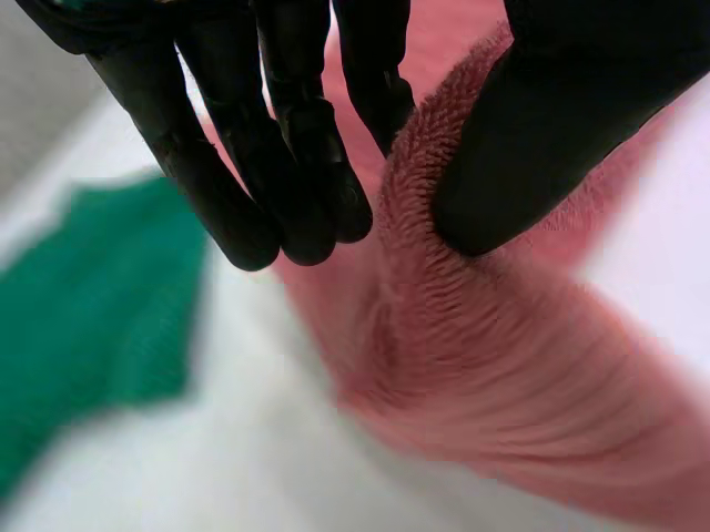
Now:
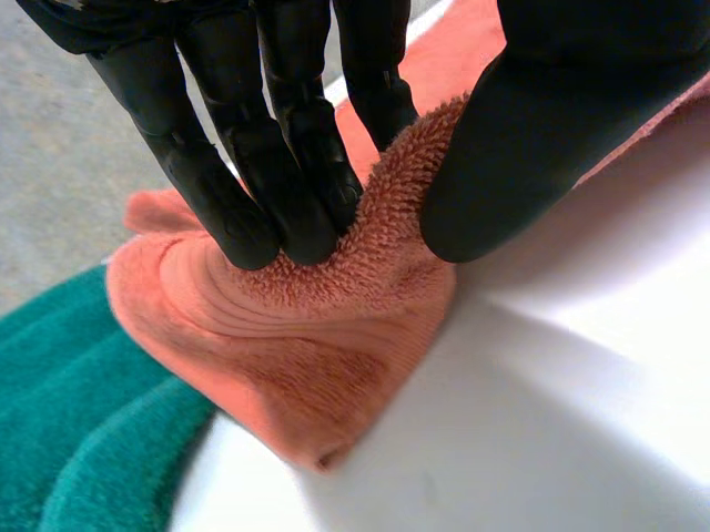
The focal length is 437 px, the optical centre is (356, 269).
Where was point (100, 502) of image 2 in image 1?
[148, 373]
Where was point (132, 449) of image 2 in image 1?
[155, 343]
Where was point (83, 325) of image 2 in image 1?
[67, 268]
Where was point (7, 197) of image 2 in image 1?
out of view
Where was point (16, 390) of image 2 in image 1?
[40, 323]
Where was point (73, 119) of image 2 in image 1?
out of view
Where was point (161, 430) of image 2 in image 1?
[168, 329]
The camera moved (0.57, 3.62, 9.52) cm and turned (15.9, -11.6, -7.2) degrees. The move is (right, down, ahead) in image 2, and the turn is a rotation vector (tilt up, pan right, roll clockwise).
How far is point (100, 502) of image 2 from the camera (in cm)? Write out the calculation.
In image 1: (148, 373)
Lens distortion: small
With the camera's turn undone = (148, 373) rotated by (-15.9, 11.6, 7.2) degrees = (215, 476)
Disparity in x = 215 - 100 = 115 px
Pixels from centre = 215 - 356 = -141 px
Depth = (focal length * move right - pixels from centre * move ahead) / disparity = (437 * 0.57 - (-141) * 9.52) / 115 = (249.09 - (-1342.32)) / 115 = 1591.41 / 115 = 13.8 cm
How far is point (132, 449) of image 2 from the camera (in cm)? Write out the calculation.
In image 1: (155, 343)
Lens distortion: small
With the camera's turn undone = (155, 343) rotated by (-15.9, 11.6, 7.2) degrees = (228, 445)
Disparity in x = 228 - 132 = 96 px
Pixels from centre = 228 - 356 = -128 px
Depth = (focal length * move right - pixels from centre * move ahead) / disparity = (437 * 0.57 - (-128) * 9.52) / 96 = (249.09 - (-1218.56)) / 96 = 1467.65 / 96 = 15.3 cm
